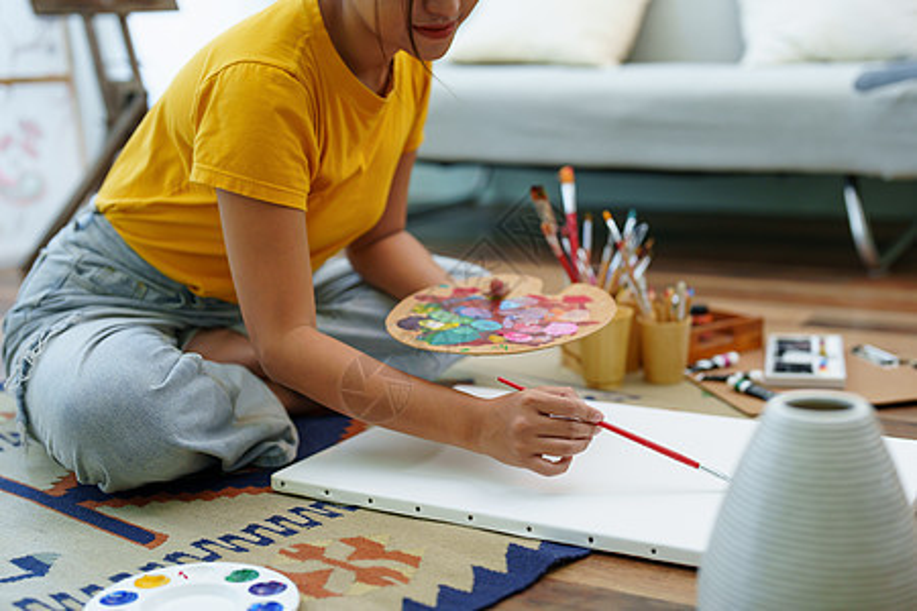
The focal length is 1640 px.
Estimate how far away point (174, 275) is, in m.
1.891
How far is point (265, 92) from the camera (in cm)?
166.3
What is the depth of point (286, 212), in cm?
167.9
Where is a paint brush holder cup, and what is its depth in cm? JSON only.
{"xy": [602, 353], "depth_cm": 210.1}
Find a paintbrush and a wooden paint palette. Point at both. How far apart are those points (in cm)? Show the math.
Paintbrush: at (640, 440), depth ≈ 168.2 cm
Wooden paint palette: at (498, 316), depth ≈ 176.6 cm
Offset across the image ≈ 19.2 cm
Depth offset = 176.6 - 168.2 = 8.4 cm
Straight-line distance = sqrt(offset across the image^2 + depth offset^2) = sqrt(19.2^2 + 8.4^2) = 21.0 cm
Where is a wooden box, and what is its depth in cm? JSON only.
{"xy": [726, 335], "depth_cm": 226.3}
